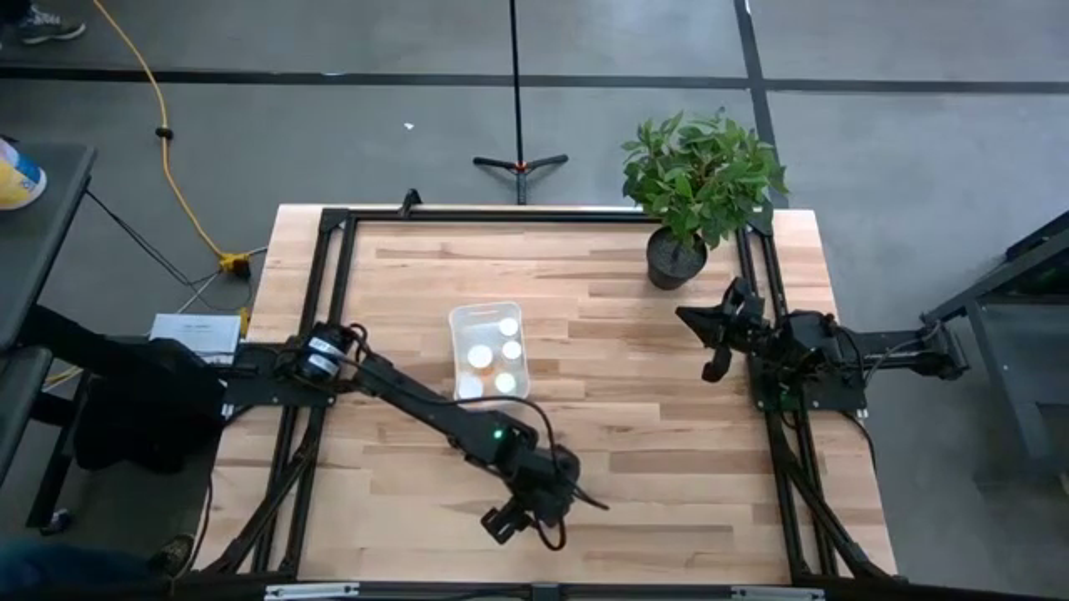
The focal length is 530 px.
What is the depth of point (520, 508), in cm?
83.7
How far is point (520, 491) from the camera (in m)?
0.795
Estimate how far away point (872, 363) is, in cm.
91.8
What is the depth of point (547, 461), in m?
0.723
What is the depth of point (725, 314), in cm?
88.3
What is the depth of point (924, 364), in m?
0.915
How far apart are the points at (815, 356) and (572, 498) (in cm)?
44.1
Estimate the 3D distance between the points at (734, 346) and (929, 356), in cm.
32.0
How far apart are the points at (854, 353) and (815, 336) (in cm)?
12.9
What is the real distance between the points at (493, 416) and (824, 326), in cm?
50.5
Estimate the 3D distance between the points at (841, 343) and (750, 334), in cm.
17.3
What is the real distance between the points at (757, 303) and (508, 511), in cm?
50.5
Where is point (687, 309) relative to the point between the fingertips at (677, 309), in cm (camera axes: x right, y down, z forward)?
1.5, 0.0, -0.8
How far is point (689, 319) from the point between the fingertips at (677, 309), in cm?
2.6
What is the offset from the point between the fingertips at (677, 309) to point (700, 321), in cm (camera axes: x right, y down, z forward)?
3.3, 1.9, -2.3
